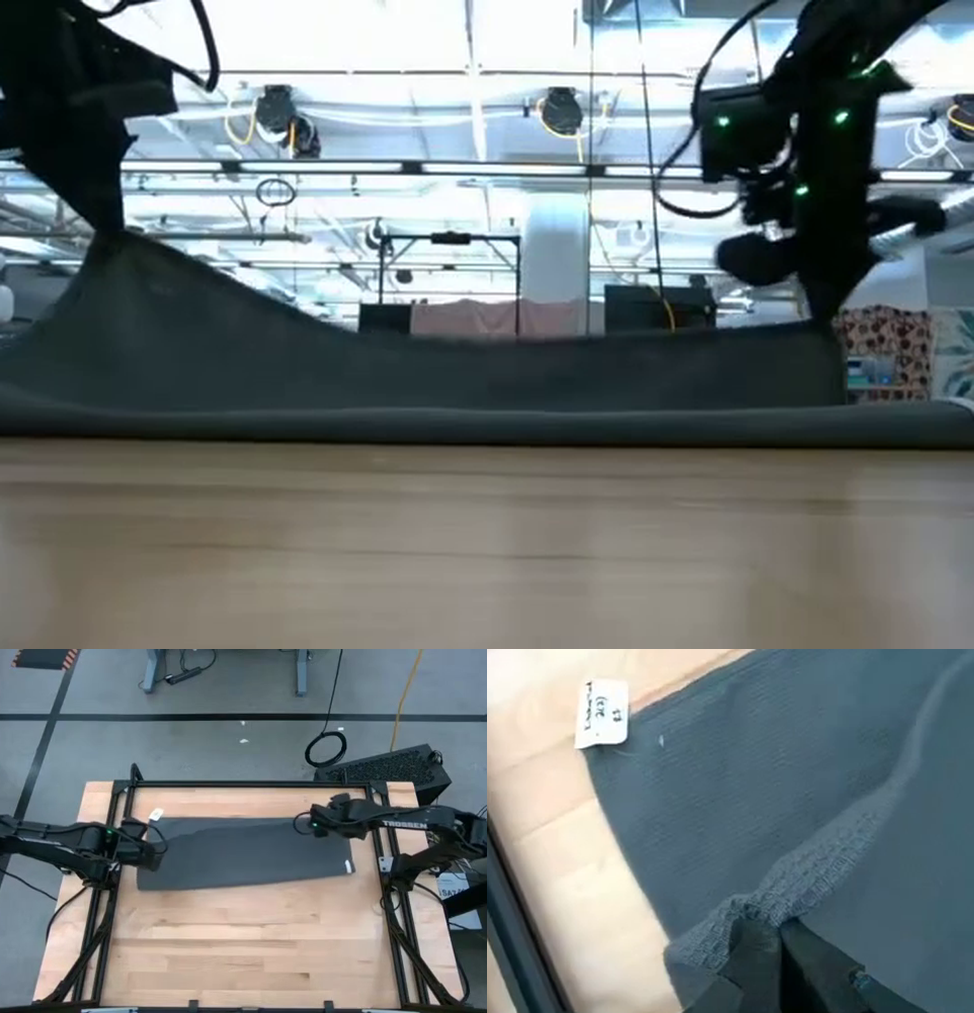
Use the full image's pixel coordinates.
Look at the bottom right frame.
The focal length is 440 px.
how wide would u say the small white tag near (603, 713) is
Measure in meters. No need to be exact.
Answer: 0.03 m.
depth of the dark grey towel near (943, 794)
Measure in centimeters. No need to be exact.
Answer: 25 cm.
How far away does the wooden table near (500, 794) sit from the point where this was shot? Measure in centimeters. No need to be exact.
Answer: 28 cm.
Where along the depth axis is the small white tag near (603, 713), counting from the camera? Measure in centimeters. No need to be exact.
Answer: 28 cm.
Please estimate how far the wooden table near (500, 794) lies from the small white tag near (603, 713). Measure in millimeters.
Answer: 85 mm.
